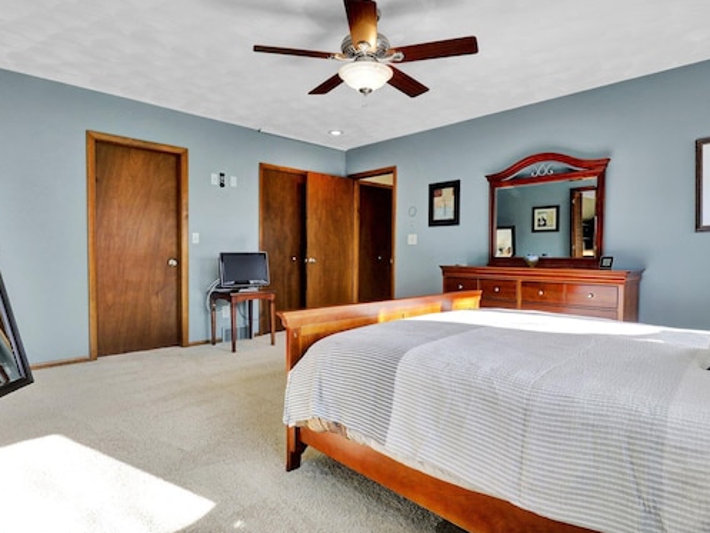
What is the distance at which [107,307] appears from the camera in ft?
13.5

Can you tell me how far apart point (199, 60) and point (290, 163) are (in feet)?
7.25

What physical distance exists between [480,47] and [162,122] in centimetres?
317

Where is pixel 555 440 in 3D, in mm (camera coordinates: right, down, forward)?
(529, 459, 1076)

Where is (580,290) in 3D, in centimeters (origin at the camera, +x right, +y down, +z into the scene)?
(186, 20, 333)

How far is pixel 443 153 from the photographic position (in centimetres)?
476

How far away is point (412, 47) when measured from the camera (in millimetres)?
2205

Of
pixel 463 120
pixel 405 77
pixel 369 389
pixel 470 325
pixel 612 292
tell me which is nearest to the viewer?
pixel 369 389

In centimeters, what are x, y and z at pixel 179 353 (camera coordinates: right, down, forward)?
(-174, 86, 420)

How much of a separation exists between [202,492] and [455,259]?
355 centimetres

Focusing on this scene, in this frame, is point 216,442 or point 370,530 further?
point 216,442

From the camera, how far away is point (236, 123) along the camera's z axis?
15.6 ft

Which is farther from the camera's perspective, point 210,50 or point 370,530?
point 210,50

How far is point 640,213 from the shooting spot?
3362 millimetres

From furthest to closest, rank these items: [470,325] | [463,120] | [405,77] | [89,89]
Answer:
[463,120] → [89,89] → [405,77] → [470,325]

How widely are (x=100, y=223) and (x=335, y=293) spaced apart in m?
2.84

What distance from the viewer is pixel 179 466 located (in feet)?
6.62

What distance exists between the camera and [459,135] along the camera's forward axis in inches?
181

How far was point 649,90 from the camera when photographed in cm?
326

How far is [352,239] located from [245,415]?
356cm

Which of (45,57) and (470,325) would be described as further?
(45,57)

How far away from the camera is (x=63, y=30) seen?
110 inches

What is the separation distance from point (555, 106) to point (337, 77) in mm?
2330
